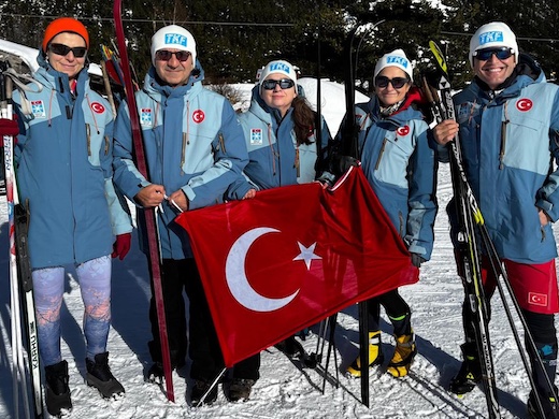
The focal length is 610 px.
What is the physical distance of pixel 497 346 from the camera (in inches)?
165

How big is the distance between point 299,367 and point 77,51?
7.83 ft

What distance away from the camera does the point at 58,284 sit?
3426mm

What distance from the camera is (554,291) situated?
9.99 ft

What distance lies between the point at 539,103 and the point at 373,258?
1228mm

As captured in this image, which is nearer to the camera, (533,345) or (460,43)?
(533,345)

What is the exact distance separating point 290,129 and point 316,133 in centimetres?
18

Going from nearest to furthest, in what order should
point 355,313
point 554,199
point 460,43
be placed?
point 554,199 → point 355,313 → point 460,43

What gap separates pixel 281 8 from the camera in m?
45.4

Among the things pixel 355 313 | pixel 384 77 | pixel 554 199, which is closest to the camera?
pixel 554 199

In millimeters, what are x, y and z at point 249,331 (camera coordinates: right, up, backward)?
(-170, -703, -3518)

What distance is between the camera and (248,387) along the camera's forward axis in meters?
3.66

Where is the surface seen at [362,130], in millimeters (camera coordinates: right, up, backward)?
(491, 466, -3599)

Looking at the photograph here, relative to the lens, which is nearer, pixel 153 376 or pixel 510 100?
pixel 510 100

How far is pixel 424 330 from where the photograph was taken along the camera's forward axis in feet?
15.1

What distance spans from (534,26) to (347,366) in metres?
50.4

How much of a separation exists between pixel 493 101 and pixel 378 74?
72 cm

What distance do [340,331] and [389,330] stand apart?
38cm

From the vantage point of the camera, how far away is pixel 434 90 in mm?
3393

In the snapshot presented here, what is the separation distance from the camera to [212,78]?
27.7 metres

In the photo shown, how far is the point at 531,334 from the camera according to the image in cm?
312

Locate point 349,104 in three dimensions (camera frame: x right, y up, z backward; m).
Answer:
(0.40, 0.59, -3.45)

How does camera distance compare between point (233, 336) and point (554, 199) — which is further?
point (233, 336)
